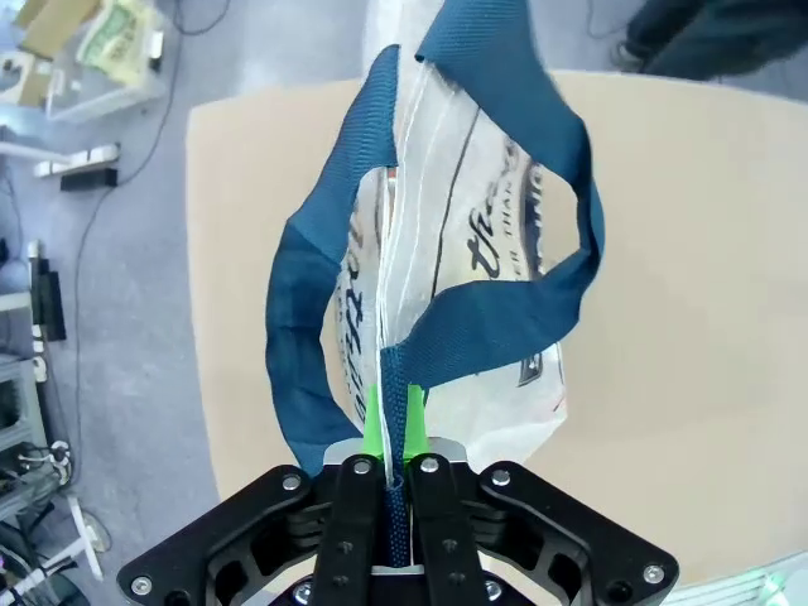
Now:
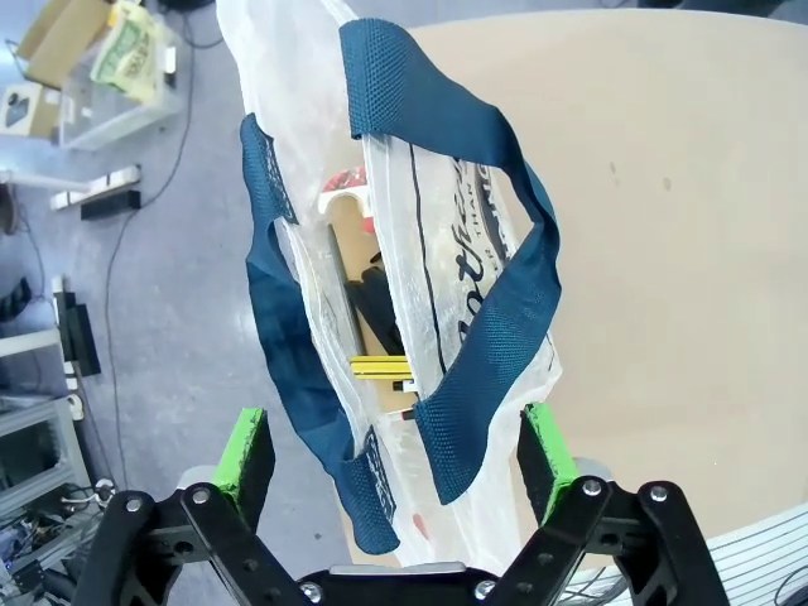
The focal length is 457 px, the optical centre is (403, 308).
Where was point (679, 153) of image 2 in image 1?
[568, 233]
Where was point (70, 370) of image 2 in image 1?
[37, 333]
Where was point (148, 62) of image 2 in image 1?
[133, 47]
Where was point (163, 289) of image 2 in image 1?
[129, 267]
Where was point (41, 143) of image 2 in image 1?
[29, 112]
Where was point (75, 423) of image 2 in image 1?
[37, 385]
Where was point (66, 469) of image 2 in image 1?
[25, 427]
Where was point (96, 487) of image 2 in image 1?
[52, 448]
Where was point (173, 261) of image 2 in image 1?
[141, 242]
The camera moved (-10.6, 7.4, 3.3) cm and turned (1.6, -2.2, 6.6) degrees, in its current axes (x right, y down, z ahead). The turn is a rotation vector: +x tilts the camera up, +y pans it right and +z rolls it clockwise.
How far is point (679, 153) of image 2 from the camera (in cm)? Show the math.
In image 1: (568, 233)
Lens distortion: too large to triangulate
Depth ≈ 37.0 cm
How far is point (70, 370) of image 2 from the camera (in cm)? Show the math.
In image 1: (37, 333)
Lens distortion: too large to triangulate
Depth ≈ 160.8 cm
